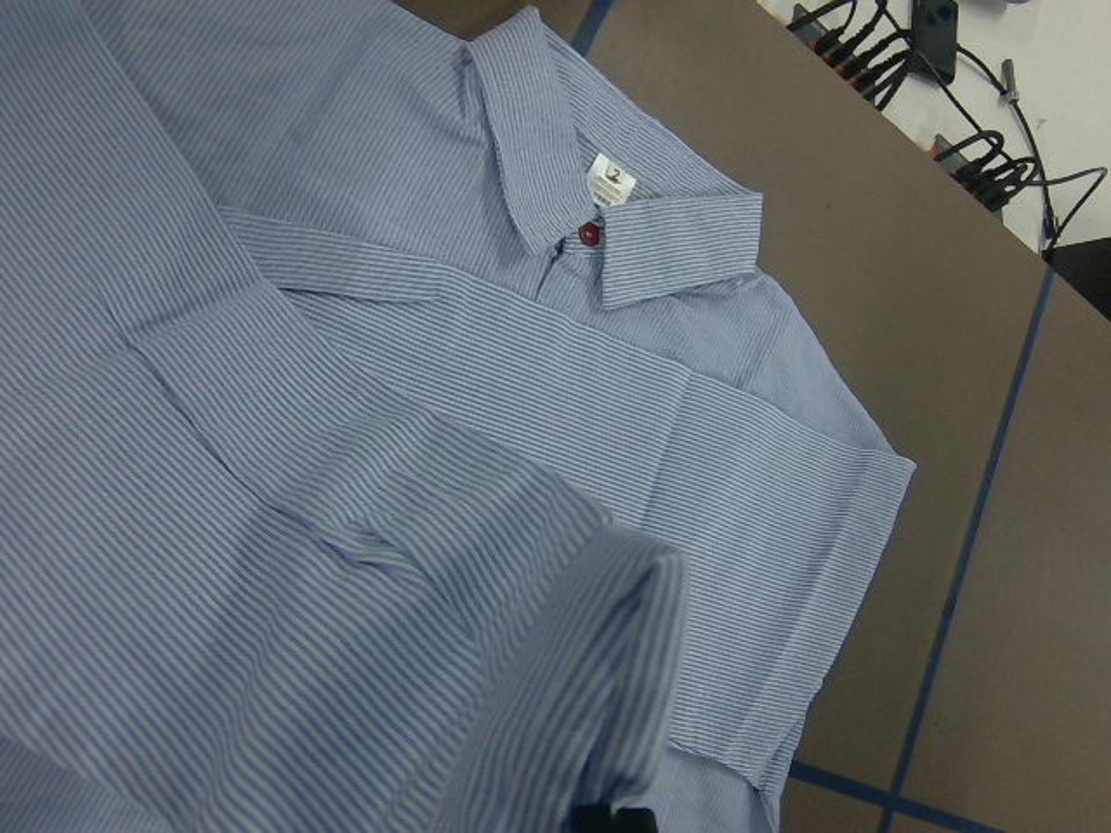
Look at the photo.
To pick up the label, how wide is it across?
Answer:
Close to 24 millimetres.
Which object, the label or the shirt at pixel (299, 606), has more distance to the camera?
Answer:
Farther: the label
